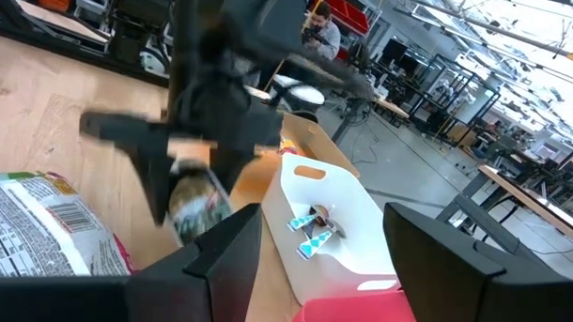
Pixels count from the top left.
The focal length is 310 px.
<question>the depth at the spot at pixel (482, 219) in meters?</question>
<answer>2.34</answer>
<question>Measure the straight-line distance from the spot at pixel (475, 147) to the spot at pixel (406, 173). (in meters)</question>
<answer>1.97</answer>
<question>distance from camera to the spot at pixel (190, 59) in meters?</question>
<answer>0.25</answer>
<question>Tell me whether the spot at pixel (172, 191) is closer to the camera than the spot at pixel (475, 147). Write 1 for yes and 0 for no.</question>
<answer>1</answer>
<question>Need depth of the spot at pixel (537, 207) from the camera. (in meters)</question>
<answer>1.99</answer>
